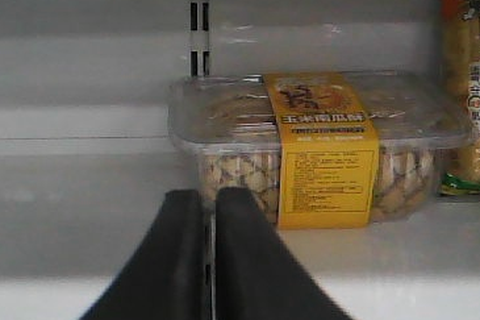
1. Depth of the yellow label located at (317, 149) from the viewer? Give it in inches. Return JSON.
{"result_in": 19.2}
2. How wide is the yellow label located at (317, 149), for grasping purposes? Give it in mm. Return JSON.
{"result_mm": 72}
